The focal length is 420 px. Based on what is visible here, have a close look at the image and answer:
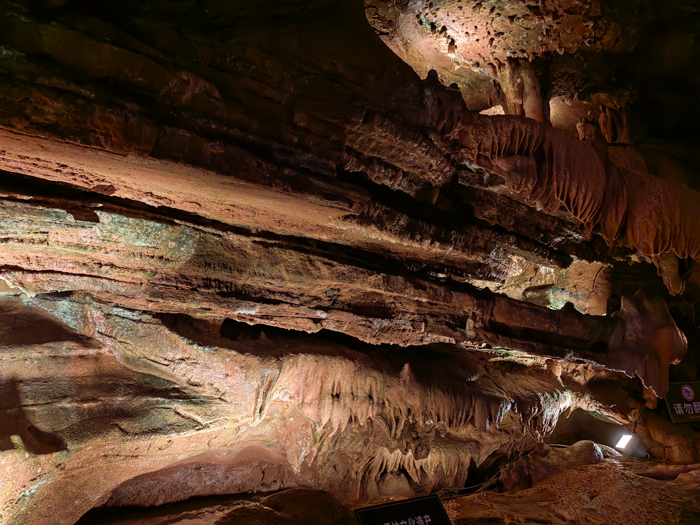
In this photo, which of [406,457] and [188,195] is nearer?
[188,195]

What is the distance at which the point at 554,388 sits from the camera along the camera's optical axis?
5.86 m

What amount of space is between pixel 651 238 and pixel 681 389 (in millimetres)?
3589

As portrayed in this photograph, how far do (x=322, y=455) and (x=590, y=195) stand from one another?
12.0ft

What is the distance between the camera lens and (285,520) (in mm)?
3691

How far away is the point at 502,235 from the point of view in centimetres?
417

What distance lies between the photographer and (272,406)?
4.25 metres

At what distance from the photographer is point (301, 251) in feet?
11.9

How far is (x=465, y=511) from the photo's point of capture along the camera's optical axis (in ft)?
16.0

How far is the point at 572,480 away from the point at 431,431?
2831mm

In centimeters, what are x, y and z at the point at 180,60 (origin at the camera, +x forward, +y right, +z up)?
(207, -83, 99)

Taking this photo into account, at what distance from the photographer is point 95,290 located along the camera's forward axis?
3.41 metres

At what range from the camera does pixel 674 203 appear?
10.7ft

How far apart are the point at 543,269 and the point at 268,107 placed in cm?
475

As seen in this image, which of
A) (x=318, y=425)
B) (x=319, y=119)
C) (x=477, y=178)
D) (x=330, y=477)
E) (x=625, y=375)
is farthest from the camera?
(x=625, y=375)

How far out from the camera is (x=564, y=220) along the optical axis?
172 inches

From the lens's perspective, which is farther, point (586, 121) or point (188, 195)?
point (586, 121)

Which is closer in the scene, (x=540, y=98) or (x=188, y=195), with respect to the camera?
(x=188, y=195)

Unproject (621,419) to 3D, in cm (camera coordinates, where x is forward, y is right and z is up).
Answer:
(656, 421, -244)

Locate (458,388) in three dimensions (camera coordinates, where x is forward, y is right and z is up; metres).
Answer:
(4.65, 1.19, -1.39)

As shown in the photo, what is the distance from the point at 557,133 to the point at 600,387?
5.09 metres

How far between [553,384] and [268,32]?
5.82 metres

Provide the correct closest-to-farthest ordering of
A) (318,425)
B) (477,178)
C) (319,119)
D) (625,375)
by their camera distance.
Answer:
(319,119) → (477,178) → (318,425) → (625,375)
